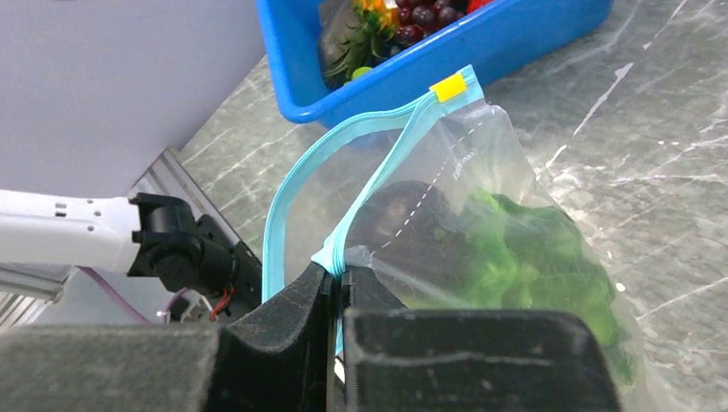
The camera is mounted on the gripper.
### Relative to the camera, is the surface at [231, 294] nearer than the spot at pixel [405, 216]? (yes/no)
No

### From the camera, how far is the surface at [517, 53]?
About 17.6 in from the camera.

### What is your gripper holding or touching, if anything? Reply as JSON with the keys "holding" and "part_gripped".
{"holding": "clear plastic zip-top bag", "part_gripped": "light blue zip edge"}

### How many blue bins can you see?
One blue bin

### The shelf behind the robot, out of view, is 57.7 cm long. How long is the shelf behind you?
The shelf behind me is 57.7 cm long.

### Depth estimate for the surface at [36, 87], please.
That's 21.4 in.

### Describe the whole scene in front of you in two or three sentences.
A clear zip-top bag with a light blue zip and a yellow slider is held open by my dark gripper, with a dark item and a bright green item inside. Behind it, a blue bin holding grapes and other colorful produce sits on a gray marbled surface. A white and black robot arm reaches in from the left.

